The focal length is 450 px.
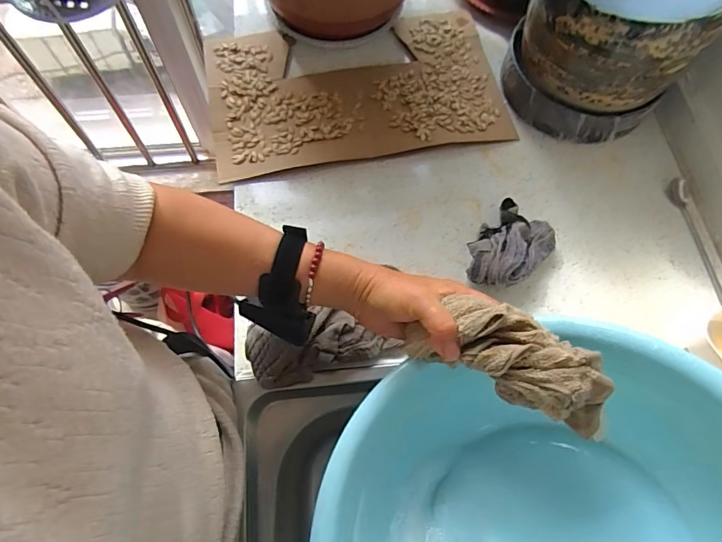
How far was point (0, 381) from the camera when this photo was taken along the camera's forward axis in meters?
0.190

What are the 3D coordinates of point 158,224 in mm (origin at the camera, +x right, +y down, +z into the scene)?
(-157, -36, 350)

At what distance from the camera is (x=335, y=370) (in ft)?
1.618

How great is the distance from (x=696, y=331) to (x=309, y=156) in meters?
0.502

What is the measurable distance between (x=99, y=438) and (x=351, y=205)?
0.406 m

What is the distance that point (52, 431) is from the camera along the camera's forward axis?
20.4cm

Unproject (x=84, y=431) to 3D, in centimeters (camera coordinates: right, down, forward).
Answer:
(-13.2, 7.6, 21.5)

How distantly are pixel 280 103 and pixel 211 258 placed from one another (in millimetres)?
334

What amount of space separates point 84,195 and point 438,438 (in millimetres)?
375

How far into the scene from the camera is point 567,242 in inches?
22.14

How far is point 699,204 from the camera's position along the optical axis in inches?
22.81

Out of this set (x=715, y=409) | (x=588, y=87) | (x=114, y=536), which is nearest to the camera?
(x=114, y=536)

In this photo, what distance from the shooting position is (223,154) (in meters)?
0.601

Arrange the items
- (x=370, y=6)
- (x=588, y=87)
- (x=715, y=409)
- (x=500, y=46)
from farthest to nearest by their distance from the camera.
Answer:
1. (x=500, y=46)
2. (x=370, y=6)
3. (x=588, y=87)
4. (x=715, y=409)

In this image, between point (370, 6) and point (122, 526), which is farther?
point (370, 6)

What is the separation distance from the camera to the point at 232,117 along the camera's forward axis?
0.617 metres

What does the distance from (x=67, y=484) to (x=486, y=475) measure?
36.9 centimetres

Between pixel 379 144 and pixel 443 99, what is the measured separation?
121 millimetres

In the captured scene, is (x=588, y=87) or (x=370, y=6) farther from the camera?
(x=370, y=6)

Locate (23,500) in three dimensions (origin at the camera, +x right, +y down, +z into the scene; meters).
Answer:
(-0.143, 0.097, 0.191)

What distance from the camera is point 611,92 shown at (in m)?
0.541

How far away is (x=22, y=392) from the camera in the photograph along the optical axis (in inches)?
7.71

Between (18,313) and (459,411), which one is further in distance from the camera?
(459,411)
